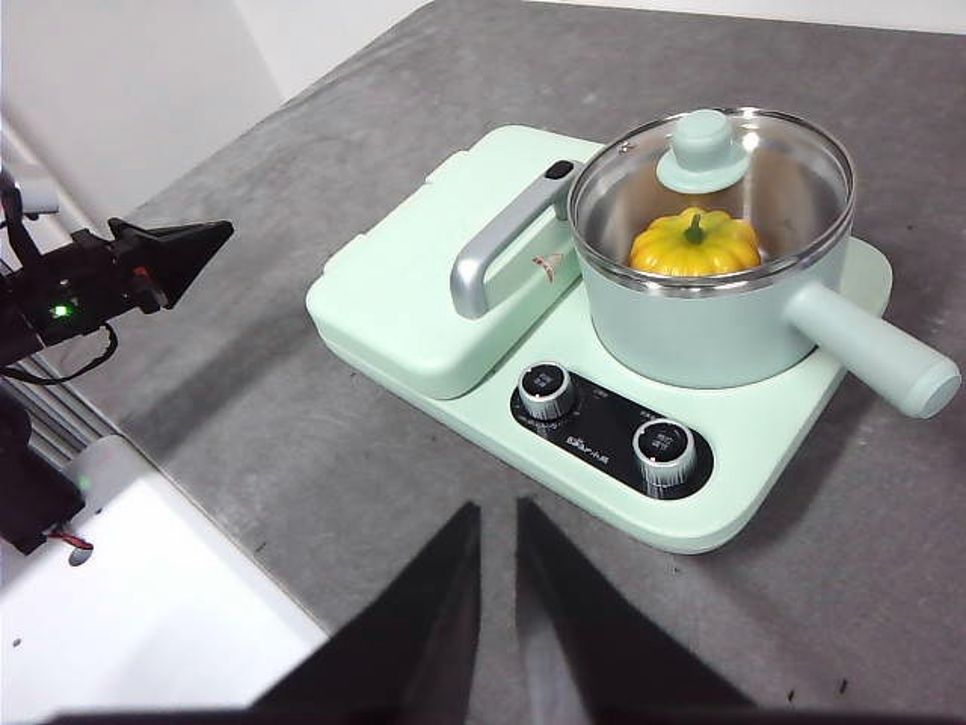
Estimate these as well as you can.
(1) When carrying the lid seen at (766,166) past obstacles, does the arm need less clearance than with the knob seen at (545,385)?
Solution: No.
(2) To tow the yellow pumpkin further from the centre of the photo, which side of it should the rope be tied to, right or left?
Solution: Right.
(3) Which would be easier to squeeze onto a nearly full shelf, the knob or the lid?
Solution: The knob.
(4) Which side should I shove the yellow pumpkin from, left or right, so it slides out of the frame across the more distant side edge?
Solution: Right.
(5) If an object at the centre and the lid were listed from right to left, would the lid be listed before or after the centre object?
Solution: Before.
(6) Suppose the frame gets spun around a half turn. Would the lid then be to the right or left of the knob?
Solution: Left.
